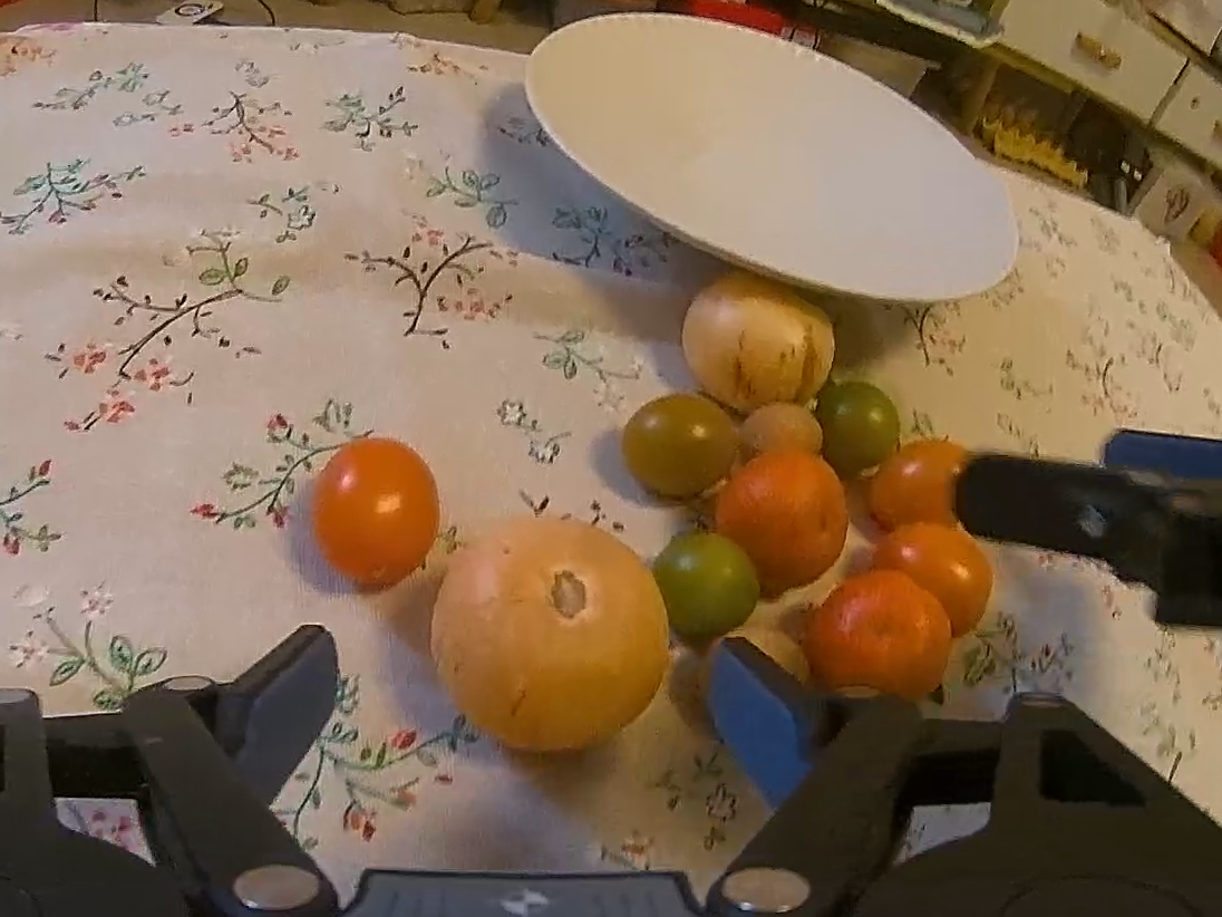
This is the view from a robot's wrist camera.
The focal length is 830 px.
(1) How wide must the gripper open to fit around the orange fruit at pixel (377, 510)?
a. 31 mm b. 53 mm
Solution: a
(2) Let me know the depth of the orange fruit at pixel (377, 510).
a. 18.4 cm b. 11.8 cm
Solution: a
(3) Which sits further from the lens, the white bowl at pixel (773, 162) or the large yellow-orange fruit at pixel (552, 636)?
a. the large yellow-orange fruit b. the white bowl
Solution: b
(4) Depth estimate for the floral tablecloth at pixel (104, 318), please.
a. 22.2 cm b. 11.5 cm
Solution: a
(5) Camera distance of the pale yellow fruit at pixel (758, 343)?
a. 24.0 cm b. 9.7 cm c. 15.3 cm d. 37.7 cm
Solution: a
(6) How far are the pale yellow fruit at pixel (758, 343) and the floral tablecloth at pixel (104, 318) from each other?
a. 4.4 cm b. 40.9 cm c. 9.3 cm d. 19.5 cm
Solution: d
